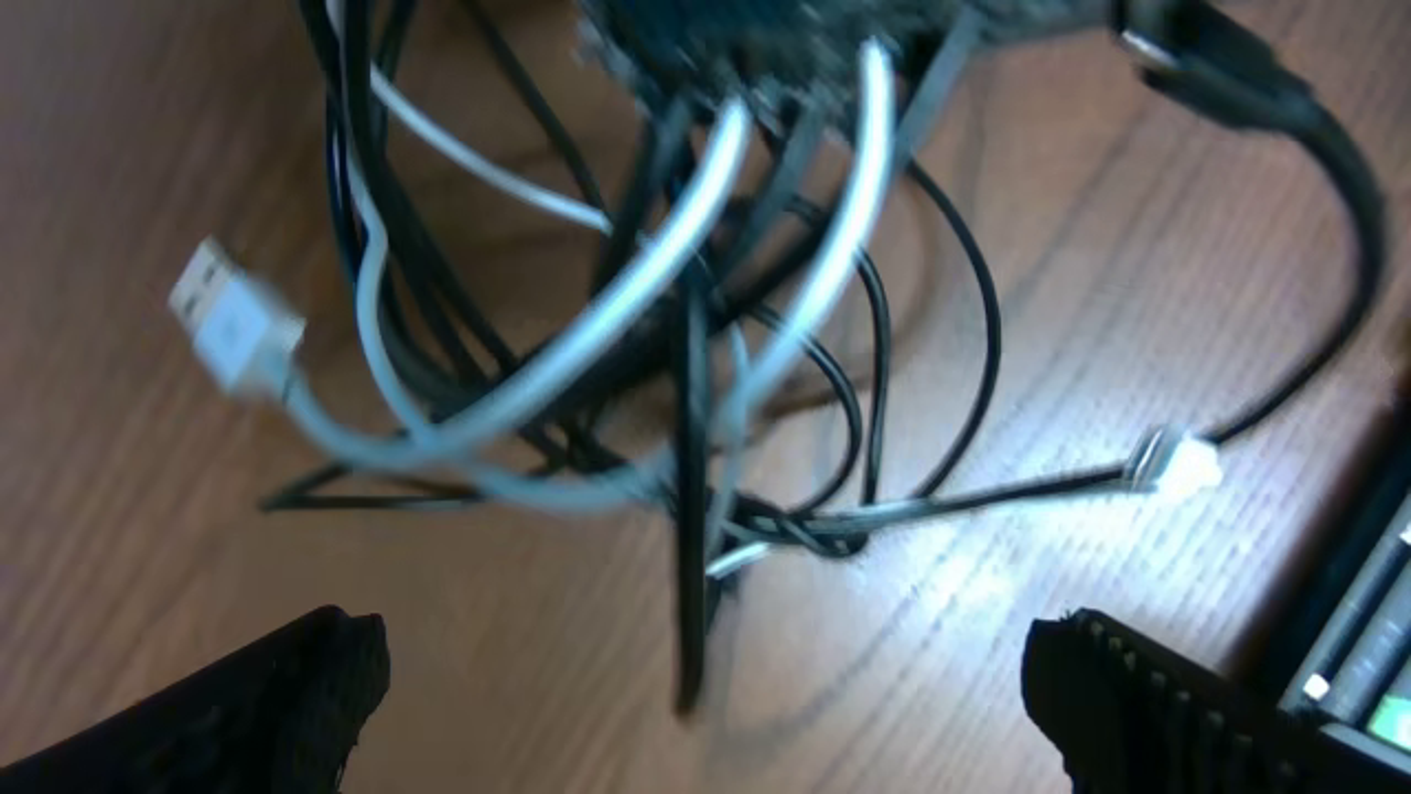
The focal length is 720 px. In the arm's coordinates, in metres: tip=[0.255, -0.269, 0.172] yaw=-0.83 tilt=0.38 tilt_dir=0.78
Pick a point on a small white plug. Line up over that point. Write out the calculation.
Small white plug: pixel (1182, 462)
Going straight down, the gripper lands at: (716, 453)
Gap right in the image ≈ 0.181 m
Gap up in the image ≈ -0.003 m
Image right, in the arm's axes = (cos(yaw), sin(yaw)) = (cos(-0.83), sin(-0.83)) = (0.675, -0.738)
Image up, in the arm's axes = (-sin(yaw), cos(yaw)) = (0.738, 0.675)
Move = gap right × image right + gap up × image up = 0.181 × (0.675, -0.738) + (-0.003) × (0.738, 0.675) = (0.120, -0.136) m
Target = tip + move = (0.255, -0.269) + (0.120, -0.136) = (0.375, -0.405) m
Distance to move = √(0.120² + (-0.136)²) = 0.181 m
Lined up before the move (within 0.02 m)? 0.181 ≥ 0.02, so no
